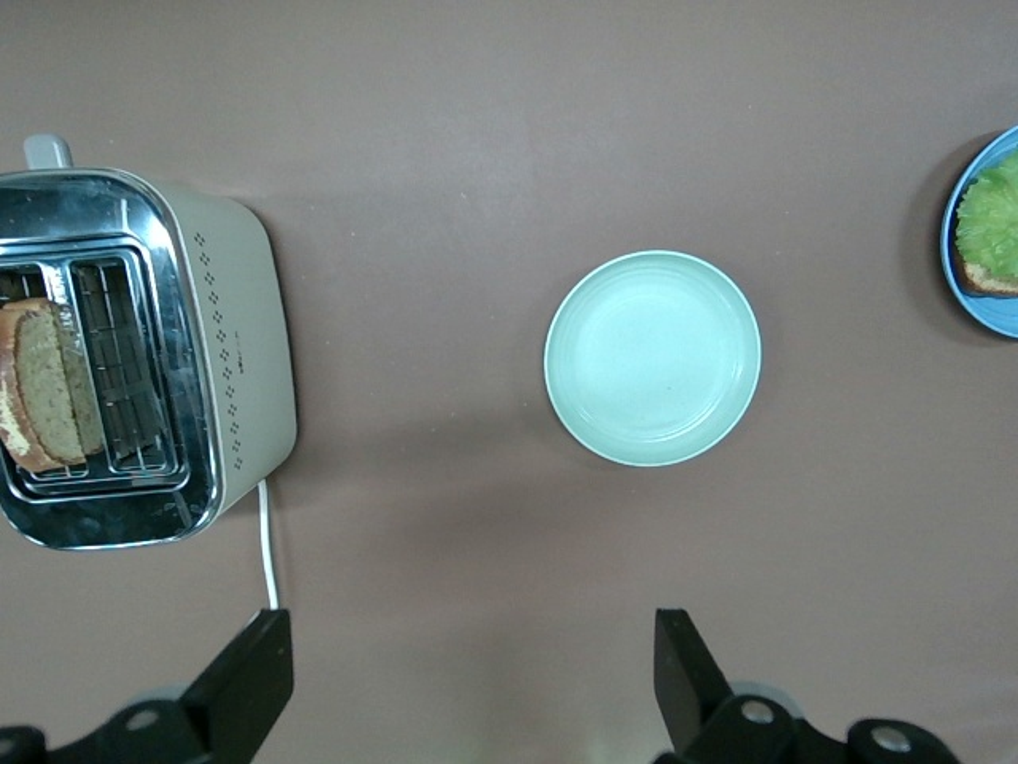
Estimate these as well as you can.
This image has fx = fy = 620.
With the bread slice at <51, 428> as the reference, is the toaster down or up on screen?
up
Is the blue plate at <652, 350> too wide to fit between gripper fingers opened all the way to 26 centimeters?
no
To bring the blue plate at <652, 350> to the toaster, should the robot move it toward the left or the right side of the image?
left
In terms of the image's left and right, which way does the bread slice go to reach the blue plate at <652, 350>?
right
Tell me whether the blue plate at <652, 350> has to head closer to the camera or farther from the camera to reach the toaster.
closer
